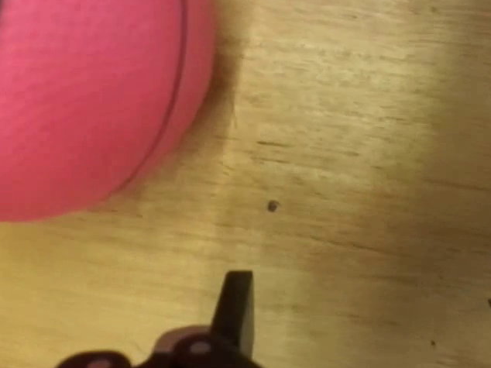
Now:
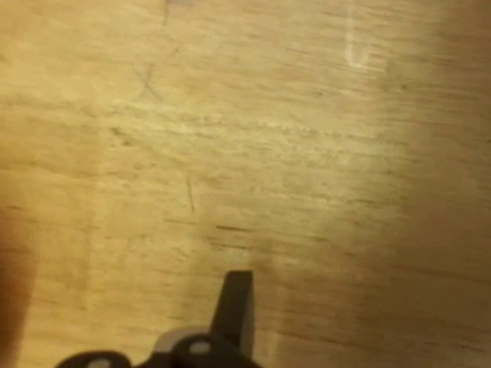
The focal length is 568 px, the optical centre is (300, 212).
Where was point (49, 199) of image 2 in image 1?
hidden
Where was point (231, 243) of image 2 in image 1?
[271, 157]
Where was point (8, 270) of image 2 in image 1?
hidden
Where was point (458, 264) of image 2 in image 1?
[479, 177]
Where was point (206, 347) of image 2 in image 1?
on the gripper
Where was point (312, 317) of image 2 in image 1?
[343, 225]
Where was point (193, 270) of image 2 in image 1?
[236, 182]
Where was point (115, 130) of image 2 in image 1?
hidden
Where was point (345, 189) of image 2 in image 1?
[376, 107]
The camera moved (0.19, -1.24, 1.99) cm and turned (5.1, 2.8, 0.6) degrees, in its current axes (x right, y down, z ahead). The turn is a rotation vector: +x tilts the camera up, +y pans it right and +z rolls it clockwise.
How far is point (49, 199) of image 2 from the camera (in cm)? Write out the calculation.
In image 1: hidden, so can't triangulate
Depth by eye ~ 20.5 cm
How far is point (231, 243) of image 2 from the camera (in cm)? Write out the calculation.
In image 1: (271, 157)
Lens distortion: small
With the camera's turn undone = (271, 157) rotated by (-5.1, -2.8, -0.6) degrees = (243, 208)
Parallax in y = 208 - 243 = -35 px
Pixels from centre = 208 - 212 = -4 px
Depth = (focal length * move down - pixels from centre * move ahead) / parallax = (568 * (-1.24) - (-4) * 1.99) / (-35) = (-704.32 - (-7.96)) / (-35) = -696.36 / (-35) = 19.9 cm
